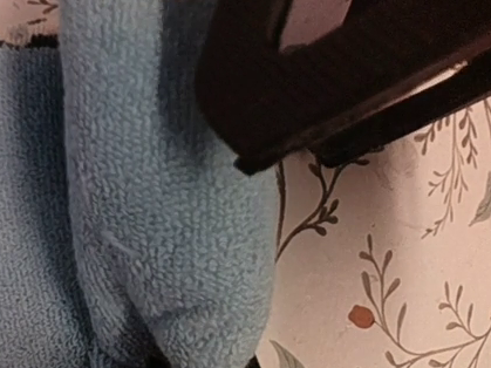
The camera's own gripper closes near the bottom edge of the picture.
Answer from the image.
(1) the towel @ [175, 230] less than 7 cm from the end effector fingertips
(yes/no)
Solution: yes
